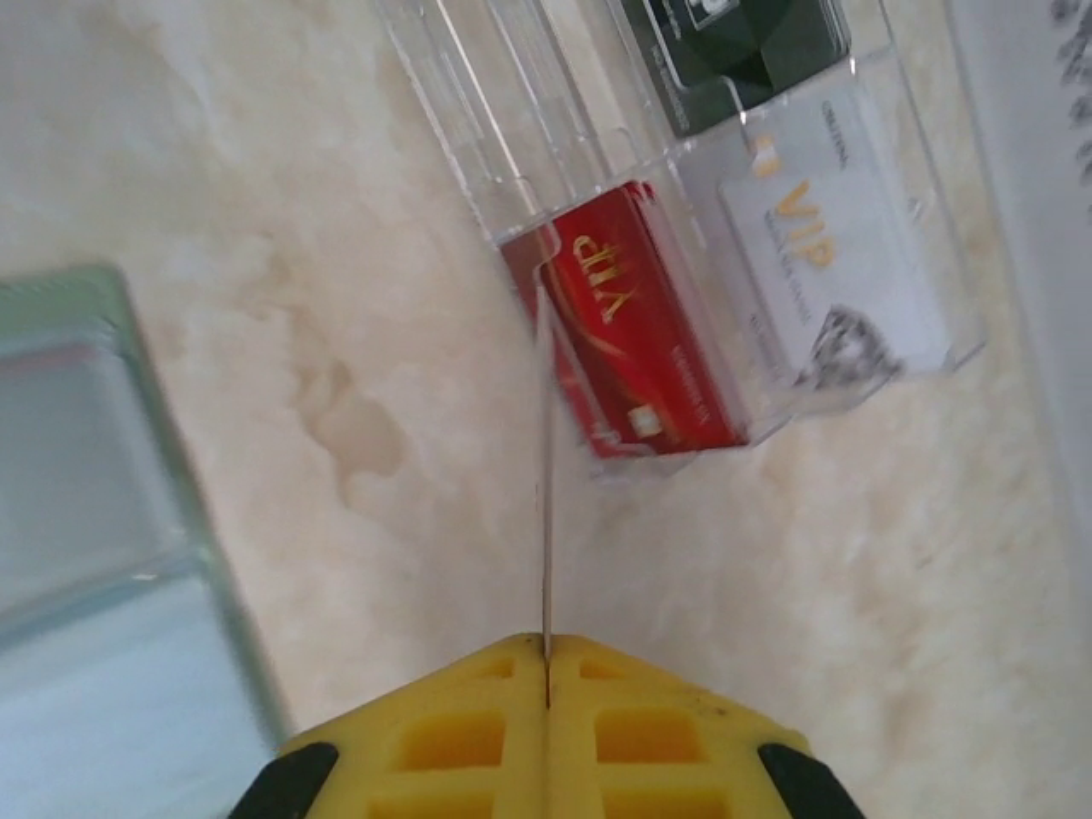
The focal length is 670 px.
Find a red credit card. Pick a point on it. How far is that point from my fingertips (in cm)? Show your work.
Where the fingertips would meet: pixel (550, 670), depth: about 9.3 cm
Red credit card: pixel (642, 393), depth: about 22.8 cm
Ahead = object depth - fingertip depth = 22.8 - 9.3 = 13.5 cm
Right of the fingertips: about 3.2 cm
Down from the fingertips: about -4.3 cm
Straight-line distance = sqrt(ahead^2 + right^2 + down^2) = sqrt(13.5^2 + 3.2^2 + (-4.3)^2) = 14.5 cm
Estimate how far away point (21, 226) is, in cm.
16.8
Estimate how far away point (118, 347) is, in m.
0.173
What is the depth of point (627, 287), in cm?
21.4
